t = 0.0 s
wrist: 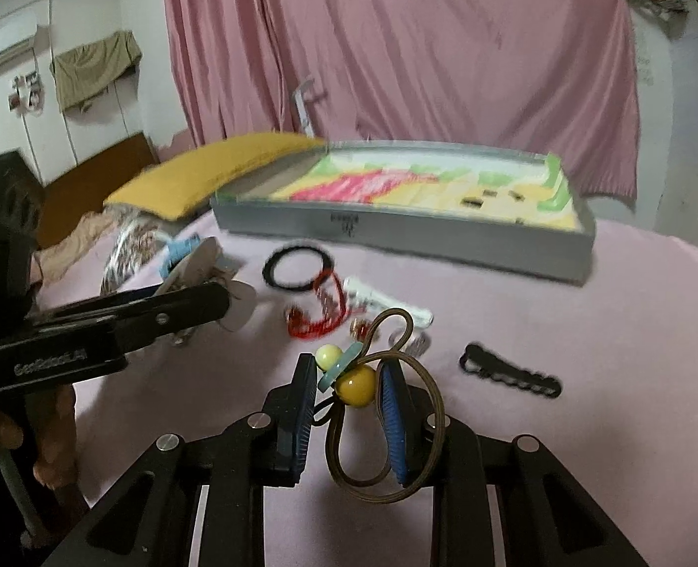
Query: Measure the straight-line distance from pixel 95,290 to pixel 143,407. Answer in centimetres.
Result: About 136 cm.
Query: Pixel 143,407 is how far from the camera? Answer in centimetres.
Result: About 14 cm.
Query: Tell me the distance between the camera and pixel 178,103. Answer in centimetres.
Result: About 164 cm.
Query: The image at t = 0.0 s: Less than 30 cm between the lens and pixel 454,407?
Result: Yes.
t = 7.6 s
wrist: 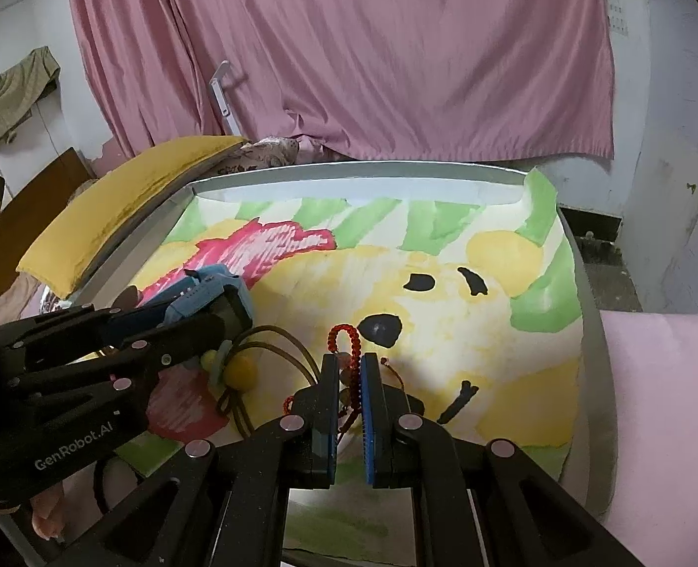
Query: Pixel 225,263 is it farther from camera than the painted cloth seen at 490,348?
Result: Yes.
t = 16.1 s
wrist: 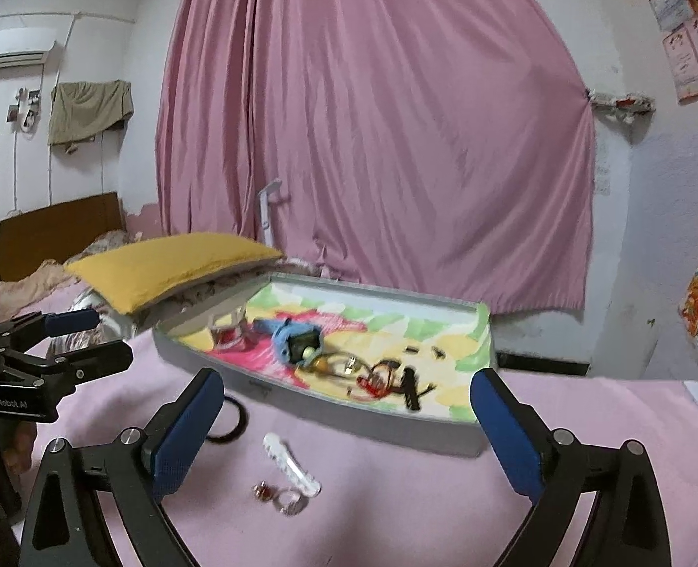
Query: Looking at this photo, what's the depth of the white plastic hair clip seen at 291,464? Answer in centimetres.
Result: About 18 cm.
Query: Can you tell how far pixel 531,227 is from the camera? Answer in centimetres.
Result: About 108 cm.
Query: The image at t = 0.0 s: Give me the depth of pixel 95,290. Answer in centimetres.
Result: About 102 cm.
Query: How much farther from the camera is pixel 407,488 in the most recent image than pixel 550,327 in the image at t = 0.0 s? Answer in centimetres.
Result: 3 cm.
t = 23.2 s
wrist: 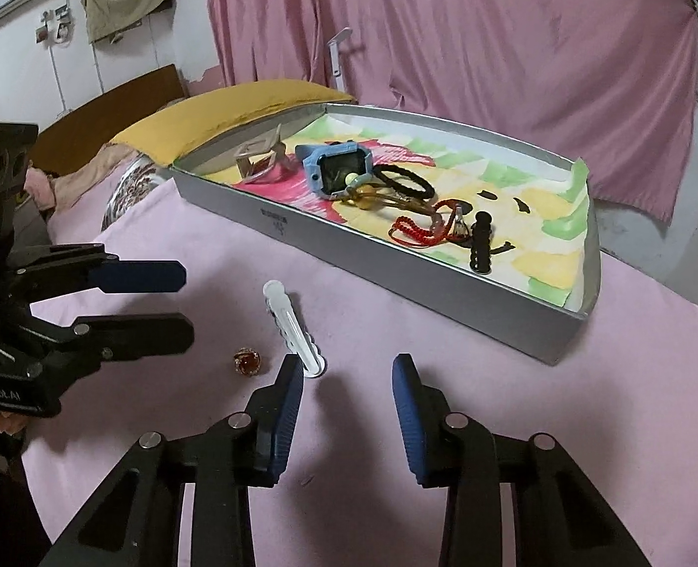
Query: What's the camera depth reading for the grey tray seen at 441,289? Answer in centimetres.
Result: About 14 cm.
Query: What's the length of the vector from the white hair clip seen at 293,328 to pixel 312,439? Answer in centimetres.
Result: About 6 cm.
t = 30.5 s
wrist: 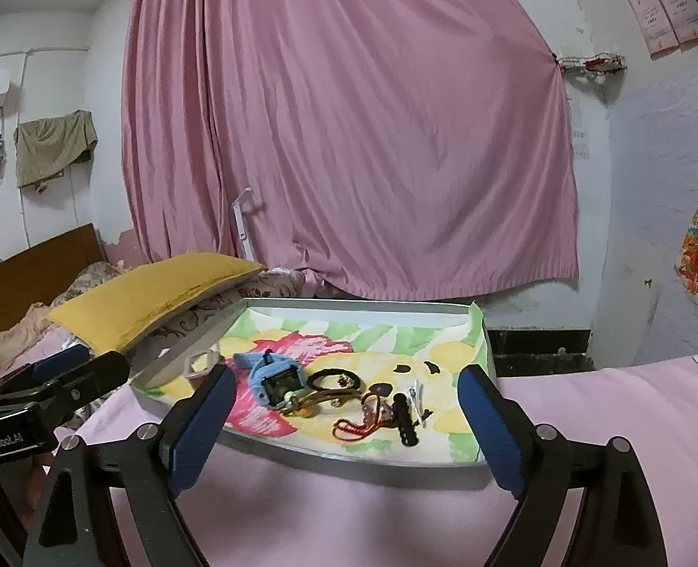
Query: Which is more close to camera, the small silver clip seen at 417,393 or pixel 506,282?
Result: The small silver clip seen at 417,393.
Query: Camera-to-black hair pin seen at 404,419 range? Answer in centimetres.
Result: About 23 cm.
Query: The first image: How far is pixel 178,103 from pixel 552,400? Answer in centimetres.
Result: About 243 cm.
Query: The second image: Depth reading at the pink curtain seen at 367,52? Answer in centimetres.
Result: About 84 cm.
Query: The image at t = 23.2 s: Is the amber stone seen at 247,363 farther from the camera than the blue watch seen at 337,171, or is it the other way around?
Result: The blue watch.
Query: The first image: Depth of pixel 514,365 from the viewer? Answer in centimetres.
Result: About 13 cm.
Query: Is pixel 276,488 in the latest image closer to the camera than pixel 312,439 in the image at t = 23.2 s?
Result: No.
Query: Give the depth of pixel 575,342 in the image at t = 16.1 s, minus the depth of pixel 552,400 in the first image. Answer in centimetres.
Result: 104 cm.
